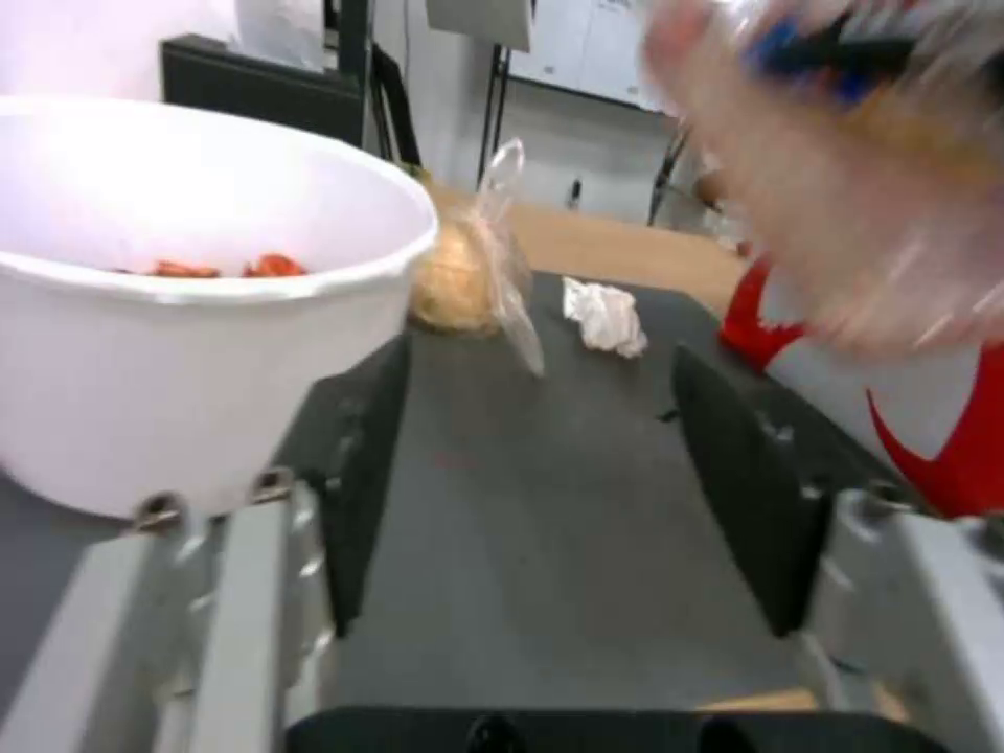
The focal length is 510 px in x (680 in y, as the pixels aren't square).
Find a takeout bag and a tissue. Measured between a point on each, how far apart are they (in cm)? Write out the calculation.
Takeout bag: at (941, 439), depth ~ 33.6 cm
Tissue: at (605, 316), depth ~ 42.2 cm
Difference across the image ~ 21.9 cm
Depth difference = 42.2 - 33.6 = 8.6 cm
Straight-line distance = sqrt(difference across the image**2 + depth difference**2) = sqrt(21.9**2 + 8.6**2) = 23.5 cm
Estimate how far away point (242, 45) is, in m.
0.544
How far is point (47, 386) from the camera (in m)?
0.166
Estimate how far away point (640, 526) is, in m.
0.279
